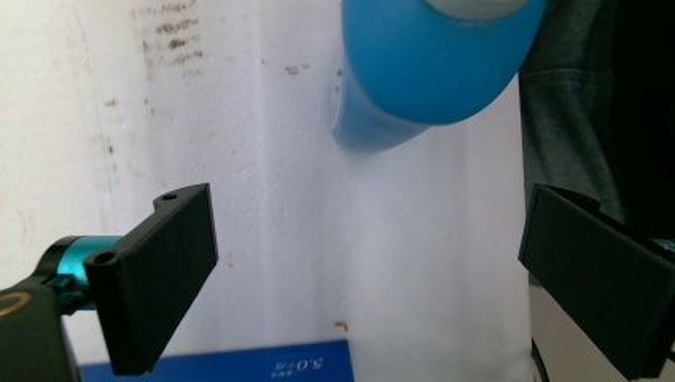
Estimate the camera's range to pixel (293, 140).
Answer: 24.5 centimeters
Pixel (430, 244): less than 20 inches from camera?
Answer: yes
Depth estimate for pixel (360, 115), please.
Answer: 12.0 centimeters
